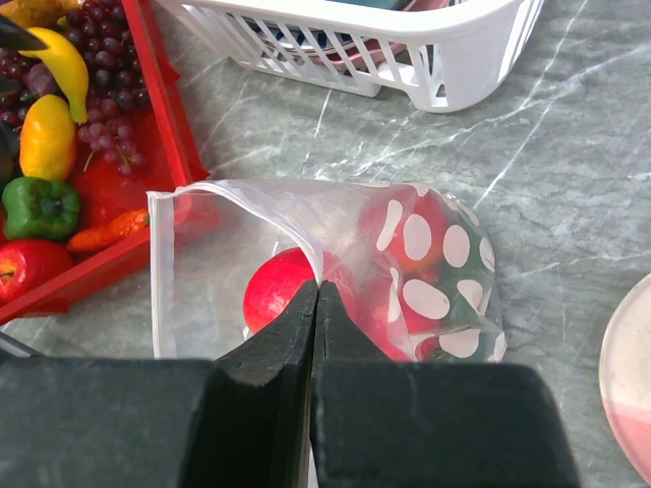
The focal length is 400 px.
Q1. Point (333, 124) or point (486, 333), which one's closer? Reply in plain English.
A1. Weighing point (486, 333) against point (333, 124) for camera distance, the nearer is point (486, 333).

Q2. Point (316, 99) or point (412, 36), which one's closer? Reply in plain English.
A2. Weighing point (412, 36) against point (316, 99) for camera distance, the nearer is point (412, 36).

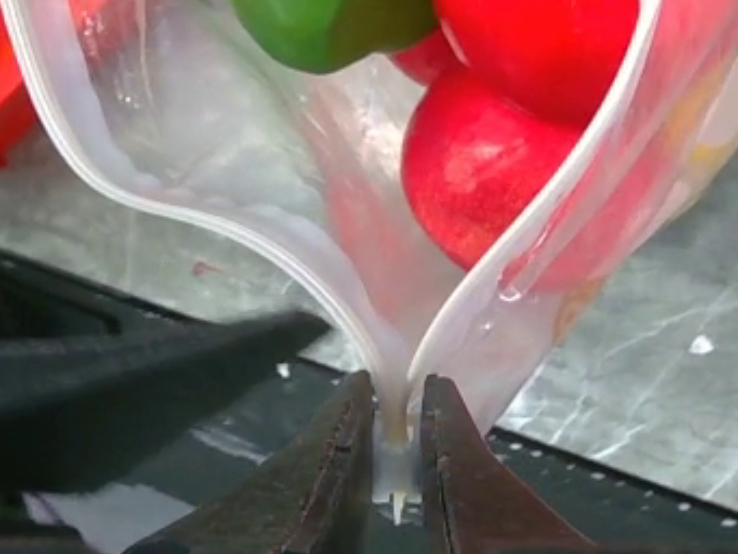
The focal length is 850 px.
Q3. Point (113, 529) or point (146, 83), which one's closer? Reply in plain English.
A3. Weighing point (146, 83) against point (113, 529) for camera distance, the nearer is point (146, 83).

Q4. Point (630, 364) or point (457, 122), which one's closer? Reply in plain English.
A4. Weighing point (457, 122) against point (630, 364) for camera distance, the nearer is point (457, 122).

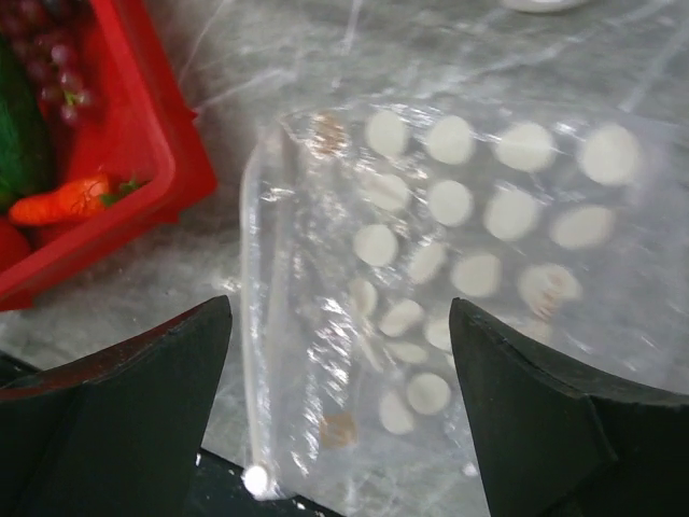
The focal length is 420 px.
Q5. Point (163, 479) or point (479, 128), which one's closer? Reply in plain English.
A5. Weighing point (479, 128) against point (163, 479) for camera distance, the nearer is point (163, 479).

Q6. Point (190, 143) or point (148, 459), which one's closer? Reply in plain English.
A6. Weighing point (148, 459) against point (190, 143) for camera distance, the nearer is point (148, 459).

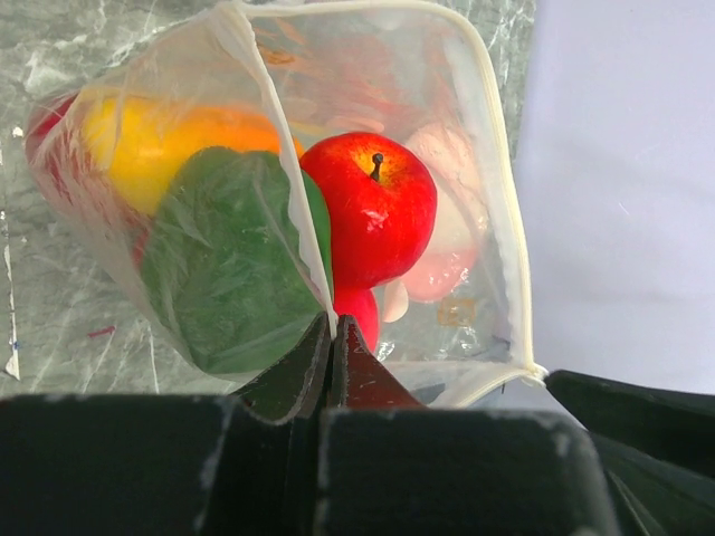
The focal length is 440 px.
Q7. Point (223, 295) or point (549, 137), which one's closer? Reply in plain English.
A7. Weighing point (549, 137) against point (223, 295) for camera distance, the nearer is point (223, 295).

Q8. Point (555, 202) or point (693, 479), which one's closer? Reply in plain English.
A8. Weighing point (693, 479) against point (555, 202) for camera distance, the nearer is point (693, 479).

